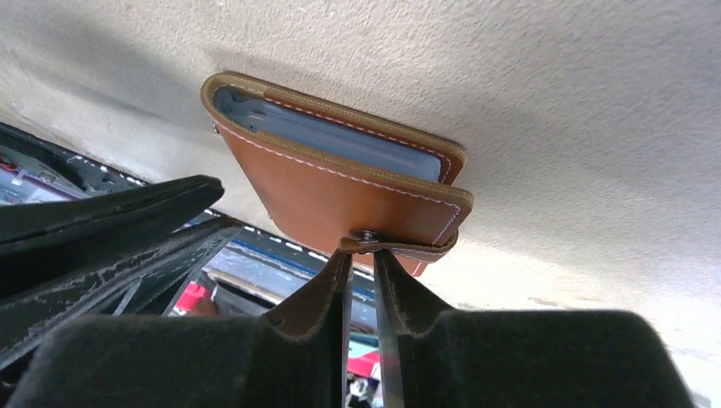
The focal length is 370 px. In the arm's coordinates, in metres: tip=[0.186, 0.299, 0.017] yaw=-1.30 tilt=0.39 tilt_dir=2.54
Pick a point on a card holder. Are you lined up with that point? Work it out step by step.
Card holder: at (351, 174)
Going straight down, the gripper lands at: (363, 247)
Offset right in the image ≈ -0.003 m
Offset up in the image ≈ 0.058 m
Image right, in the arm's axes = (cos(yaw), sin(yaw)) = (cos(-1.30), sin(-1.30)) = (0.267, -0.964)
Image up, in the arm's axes = (-sin(yaw), cos(yaw)) = (0.964, 0.267)
Move = offset right × image right + offset up × image up = -0.003 × (0.267, -0.964) + 0.058 × (0.964, 0.267) = (0.055, 0.018) m
Goal = tip + move = (0.186, 0.299) + (0.055, 0.018) = (0.241, 0.317) m
Length of the move = √(0.055² + 0.018²) = 0.058 m
Lined up (within 0.02 m)? 0.058 ≥ 0.02, so no
